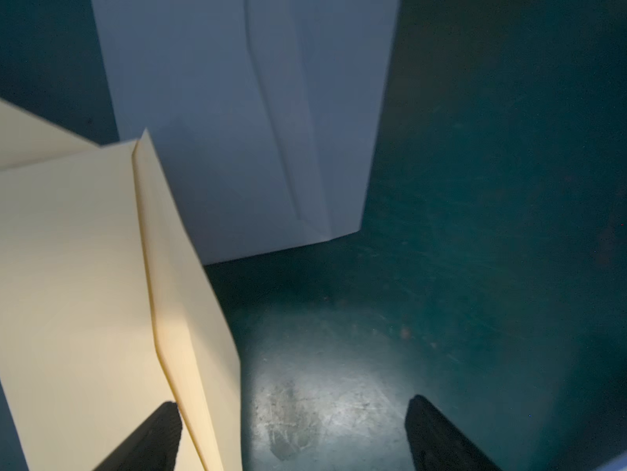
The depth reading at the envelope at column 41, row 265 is 13.7cm.
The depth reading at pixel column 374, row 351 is 16.9cm.
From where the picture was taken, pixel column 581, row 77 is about 19.3cm away.
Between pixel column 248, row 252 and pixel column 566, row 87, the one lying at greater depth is pixel column 566, row 87.
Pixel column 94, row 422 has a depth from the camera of 14.0cm.
